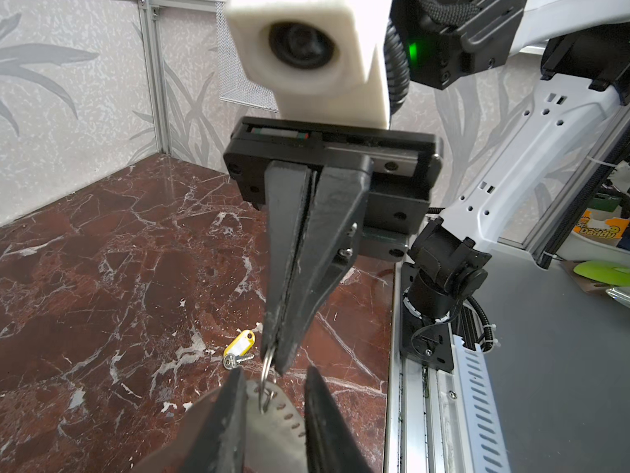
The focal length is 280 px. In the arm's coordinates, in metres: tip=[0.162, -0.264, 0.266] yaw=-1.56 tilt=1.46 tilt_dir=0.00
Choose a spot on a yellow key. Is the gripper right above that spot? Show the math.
Yellow key: at (239, 348)
Going straight down, the gripper lands: below the picture
Gap right in the picture ≈ -0.022 m
Gap up in the picture ≈ 0.180 m
Picture right, in the arm's axes = (cos(yaw), sin(yaw)) = (cos(-1.56), sin(-1.56)) = (0.011, -1.000)
Picture up, in the arm's axes = (-sin(yaw), cos(yaw)) = (1.000, 0.011)
Move = gap right · picture right + gap up · picture up = -0.022 · (0.011, -1.000) + 0.180 · (1.000, 0.011) = (0.180, 0.024) m
Goal = tip + move = (0.162, -0.264) + (0.180, 0.024) = (0.342, -0.240) m
Length of the move = √(0.180² + 0.024²) = 0.182 m
Lined up (within 0.02 m)? 0.182 ≥ 0.02, so no
